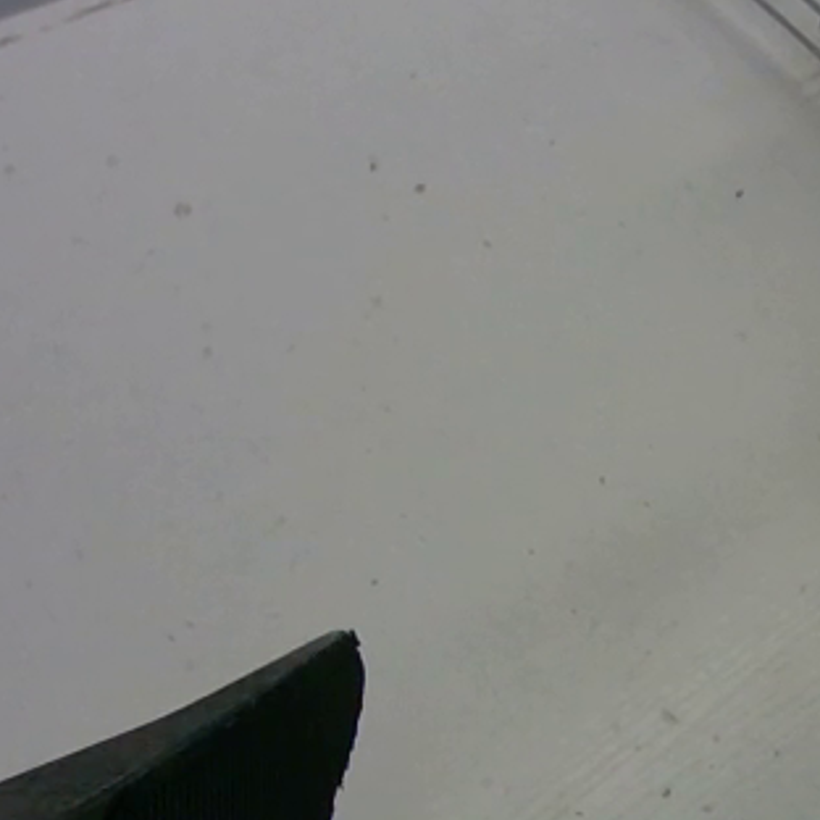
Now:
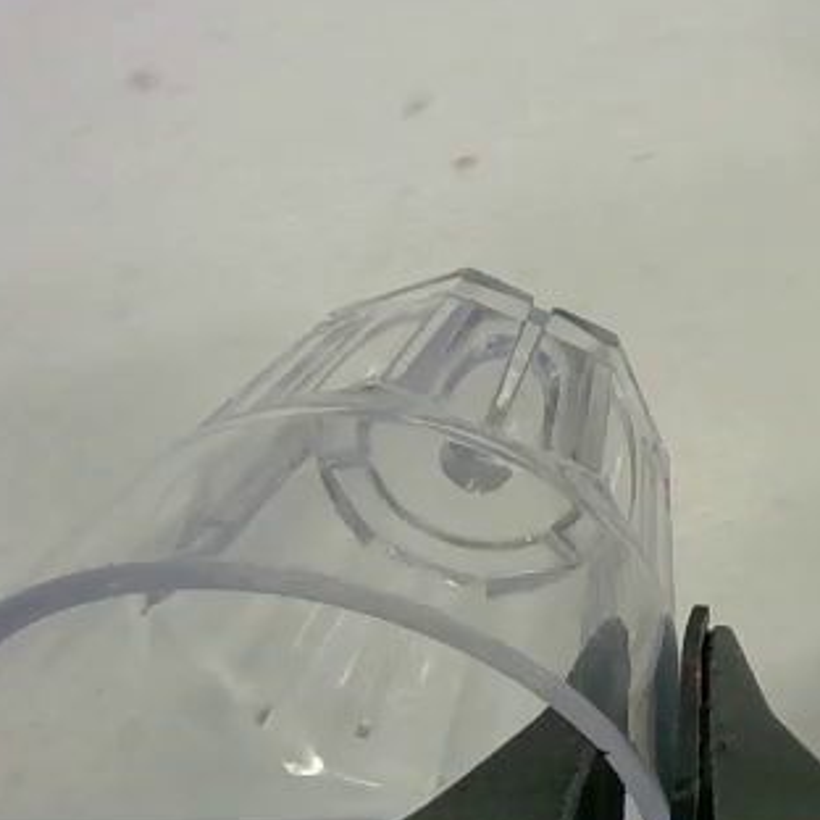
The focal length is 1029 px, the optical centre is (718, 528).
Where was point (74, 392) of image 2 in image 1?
[190, 414]
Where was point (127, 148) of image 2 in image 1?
[182, 254]
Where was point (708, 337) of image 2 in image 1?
[642, 244]
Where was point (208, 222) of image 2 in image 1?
[250, 281]
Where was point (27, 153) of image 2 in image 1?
[118, 278]
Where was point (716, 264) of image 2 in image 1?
[631, 195]
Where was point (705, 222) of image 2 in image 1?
[612, 170]
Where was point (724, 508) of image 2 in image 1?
[697, 354]
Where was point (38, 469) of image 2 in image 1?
[178, 469]
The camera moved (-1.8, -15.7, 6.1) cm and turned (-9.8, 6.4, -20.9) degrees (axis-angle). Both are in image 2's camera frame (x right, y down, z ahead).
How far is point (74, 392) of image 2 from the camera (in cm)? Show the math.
In image 1: (190, 414)
Lens distortion: too large to triangulate
Depth ≈ 32.0 cm
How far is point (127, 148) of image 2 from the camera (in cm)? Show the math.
In image 1: (182, 254)
Lens distortion: too large to triangulate
Depth ≈ 33.9 cm
